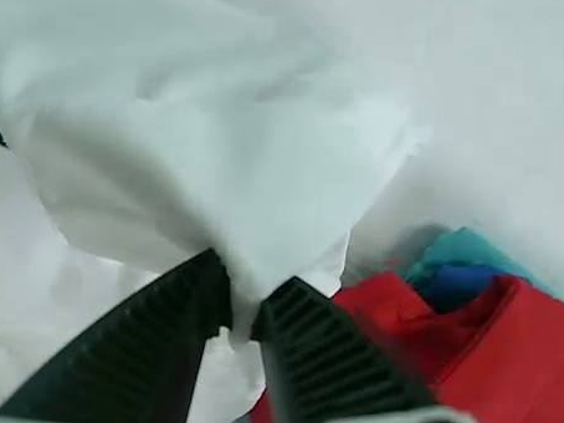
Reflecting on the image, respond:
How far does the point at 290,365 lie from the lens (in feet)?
0.315

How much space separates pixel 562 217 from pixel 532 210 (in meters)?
0.018

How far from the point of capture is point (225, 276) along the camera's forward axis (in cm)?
12.9

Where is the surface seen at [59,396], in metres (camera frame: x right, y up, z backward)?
(-0.034, -0.028, -0.085)

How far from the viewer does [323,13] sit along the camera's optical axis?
0.269 m

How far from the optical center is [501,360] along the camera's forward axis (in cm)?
22.5

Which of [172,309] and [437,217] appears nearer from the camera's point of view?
[172,309]

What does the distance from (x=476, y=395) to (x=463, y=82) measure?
0.151 metres

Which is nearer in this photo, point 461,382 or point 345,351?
point 345,351

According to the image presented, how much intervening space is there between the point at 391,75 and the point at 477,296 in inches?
4.47

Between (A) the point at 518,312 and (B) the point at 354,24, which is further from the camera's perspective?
(B) the point at 354,24

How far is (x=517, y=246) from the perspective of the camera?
0.305 meters

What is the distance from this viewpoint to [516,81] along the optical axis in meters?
0.292

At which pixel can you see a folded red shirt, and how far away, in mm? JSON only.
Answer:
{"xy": [503, 372], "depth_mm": 226}

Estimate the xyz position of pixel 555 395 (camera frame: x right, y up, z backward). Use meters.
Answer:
(0.112, -0.075, -0.237)

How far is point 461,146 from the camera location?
0.956 feet

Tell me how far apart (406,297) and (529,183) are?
0.355ft

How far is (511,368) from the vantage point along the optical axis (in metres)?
0.226
